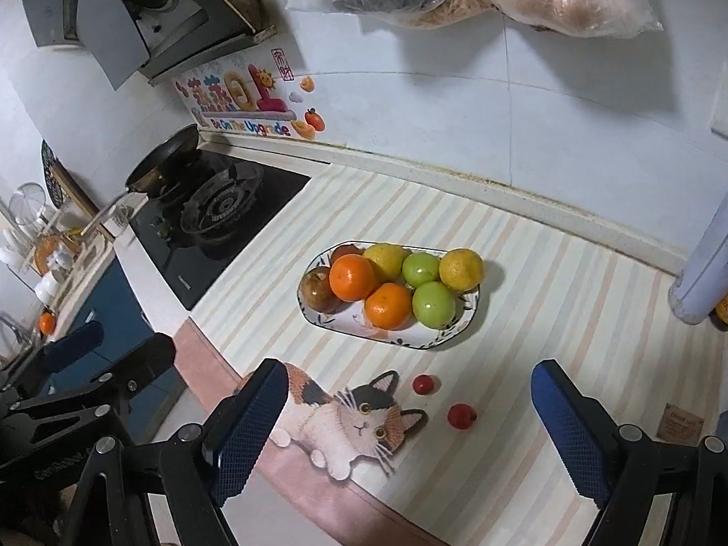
For the log: distance between the patterned oval plate at pixel (349,320) and the brown apple at pixel (316,290)?
2.6 in

will need to grip the orange at pixel (388,308), how wide is it
2.5 in

please estimate depth for the brown apple at pixel (316,290)
17.9 in

